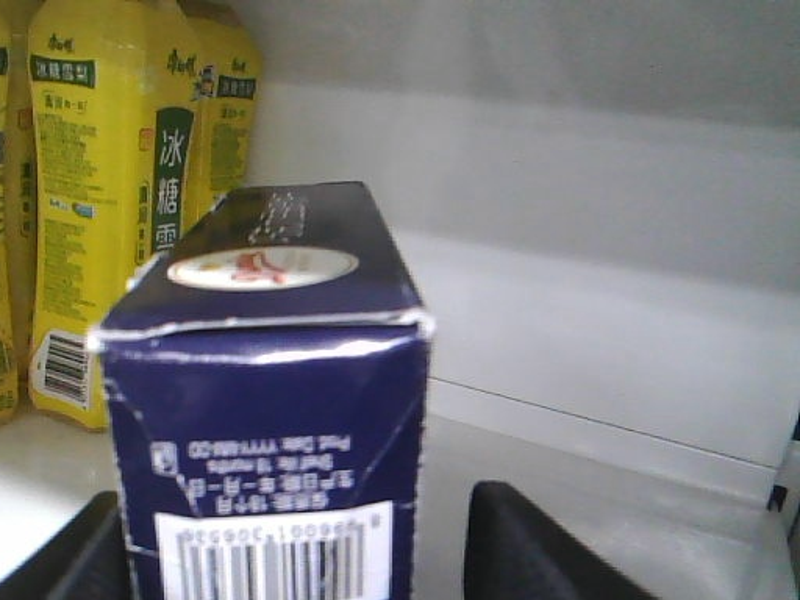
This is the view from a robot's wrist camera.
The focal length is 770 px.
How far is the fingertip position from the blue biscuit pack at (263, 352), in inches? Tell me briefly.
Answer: 1.6 inches away.
